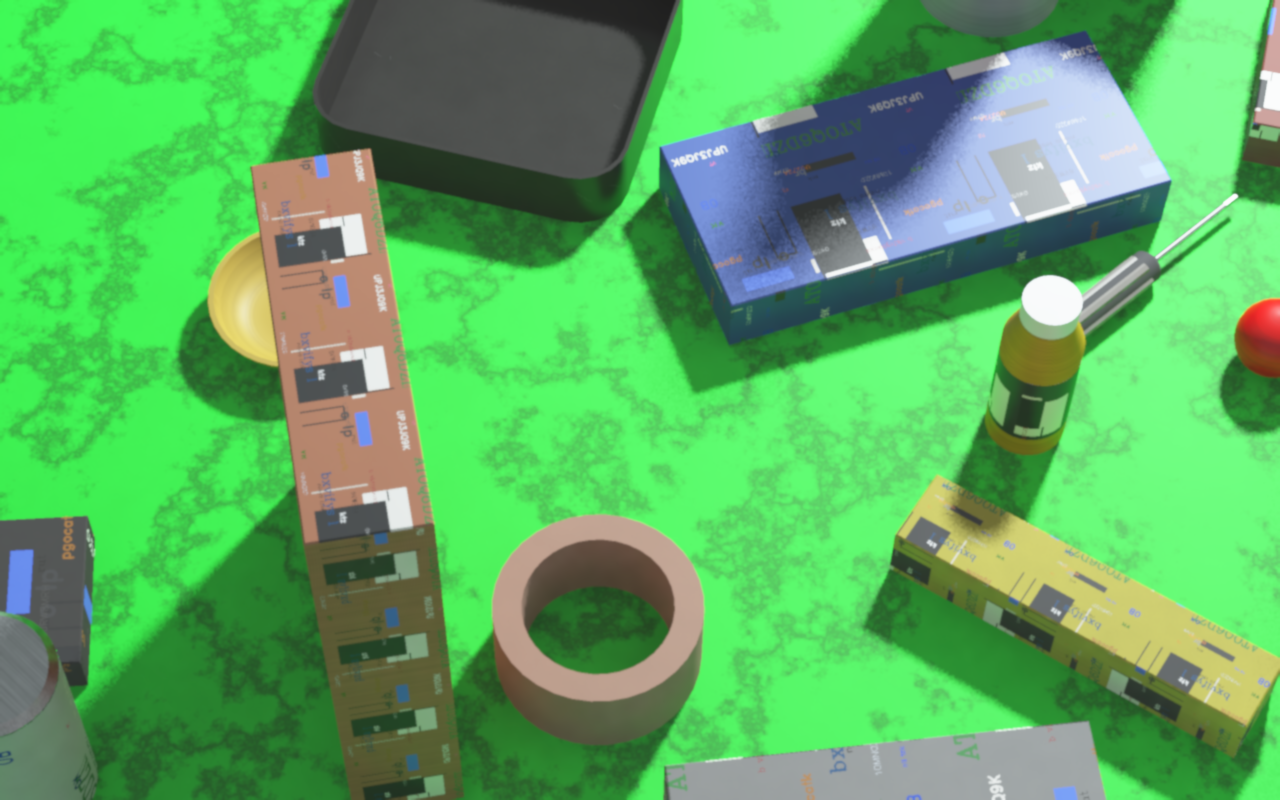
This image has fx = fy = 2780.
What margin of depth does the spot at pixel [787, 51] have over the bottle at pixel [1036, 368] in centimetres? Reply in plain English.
The camera's distance to the spot at pixel [787, 51] is greater than its distance to the bottle at pixel [1036, 368] by 22 cm.

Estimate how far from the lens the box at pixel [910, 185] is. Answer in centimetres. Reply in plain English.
Seen from the camera, the box at pixel [910, 185] lies at a depth of 153 cm.

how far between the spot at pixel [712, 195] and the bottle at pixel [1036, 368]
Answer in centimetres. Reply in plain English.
The Euclidean distance from the spot at pixel [712, 195] to the bottle at pixel [1036, 368] measures 22 cm.

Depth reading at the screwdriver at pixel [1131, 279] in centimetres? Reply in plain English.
The camera is separated from the screwdriver at pixel [1131, 279] by 152 cm.

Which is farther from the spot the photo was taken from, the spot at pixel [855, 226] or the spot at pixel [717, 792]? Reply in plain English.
Of the pair the spot at pixel [855, 226] and the spot at pixel [717, 792], the one farther out is the spot at pixel [855, 226].

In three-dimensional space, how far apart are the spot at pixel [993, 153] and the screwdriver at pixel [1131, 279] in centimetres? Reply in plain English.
Measured in 3D, the distance from the spot at pixel [993, 153] to the screwdriver at pixel [1131, 279] is 10 cm.

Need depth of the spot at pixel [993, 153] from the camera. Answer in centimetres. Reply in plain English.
The estimated depth of the spot at pixel [993, 153] from the camera is 154 cm.

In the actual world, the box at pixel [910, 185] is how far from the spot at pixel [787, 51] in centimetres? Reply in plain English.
Straight-line distance, the box at pixel [910, 185] to the spot at pixel [787, 51]: 15 cm.

